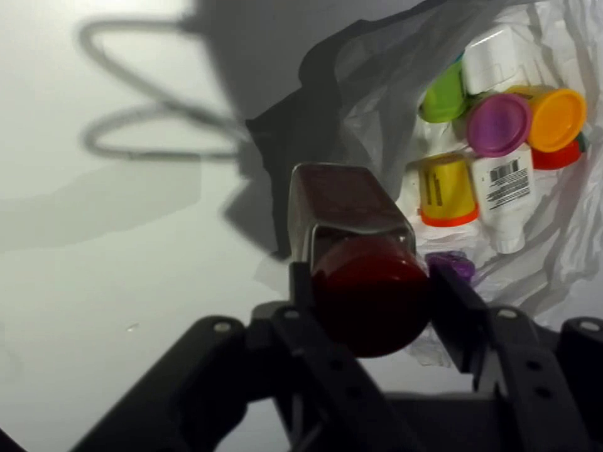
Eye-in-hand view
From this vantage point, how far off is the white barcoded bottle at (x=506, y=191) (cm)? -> Approx. 42.1cm
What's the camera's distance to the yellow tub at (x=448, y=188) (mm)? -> Approx. 403mm
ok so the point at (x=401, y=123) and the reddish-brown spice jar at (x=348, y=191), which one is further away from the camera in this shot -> The point at (x=401, y=123)
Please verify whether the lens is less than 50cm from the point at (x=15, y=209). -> Yes
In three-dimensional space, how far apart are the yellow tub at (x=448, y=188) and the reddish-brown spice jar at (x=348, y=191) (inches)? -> Approx. 8.7in
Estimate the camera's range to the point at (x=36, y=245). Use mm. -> Approx. 392mm
